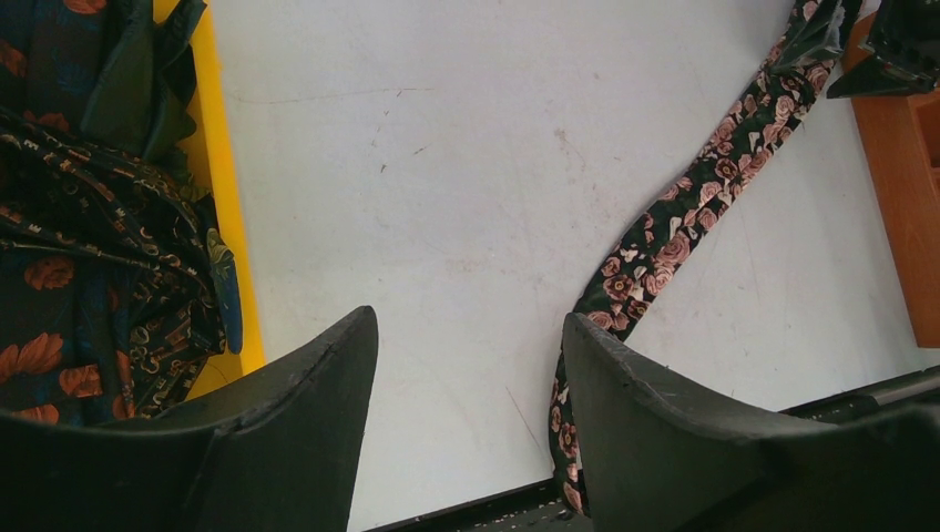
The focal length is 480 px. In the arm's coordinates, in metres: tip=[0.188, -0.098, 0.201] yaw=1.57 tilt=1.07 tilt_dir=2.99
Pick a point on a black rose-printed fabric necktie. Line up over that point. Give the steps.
Black rose-printed fabric necktie: pixel (654, 248)
Where the gripper would land: (393, 338)
Offset right in the image: about 0.212 m
Offset up in the image: about 0.073 m
Image right, in the arm's axes = (cos(yaw), sin(yaw)) = (cos(1.57), sin(1.57)) = (0.001, 1.000)
Image up, in the arm's axes = (-sin(yaw), cos(yaw)) = (-1.000, 0.001)
Move = offset right * image right + offset up * image up = 0.212 * (0.001, 1.000) + 0.073 * (-1.000, 0.001) = (-0.073, 0.212) m
Goal = tip + move = (0.188, -0.098) + (-0.073, 0.212) = (0.115, 0.114) m
Length of the move = sqrt((-0.073)^2 + 0.212^2) = 0.224 m
Lined up before the move (within 0.02 m)? 0.224 >= 0.02, so no
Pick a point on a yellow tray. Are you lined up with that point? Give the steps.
Yellow tray: pixel (213, 171)
Where the gripper would land: (393, 338)
Offset right in the image: about -0.108 m
Offset up in the image: about 0.089 m
Image right, in the arm's axes = (cos(yaw), sin(yaw)) = (cos(1.57), sin(1.57)) = (0.001, 1.000)
Image up, in the arm's axes = (-sin(yaw), cos(yaw)) = (-1.000, 0.001)
Move = offset right * image right + offset up * image up = -0.108 * (0.001, 1.000) + 0.089 * (-1.000, 0.001) = (-0.089, -0.108) m
Goal = tip + move = (0.188, -0.098) + (-0.089, -0.108) = (0.099, -0.206) m
Length of the move = sqrt((-0.089)^2 + (-0.108)^2) = 0.140 m
Lined up (within 0.02 m)? 0.140 >= 0.02, so no
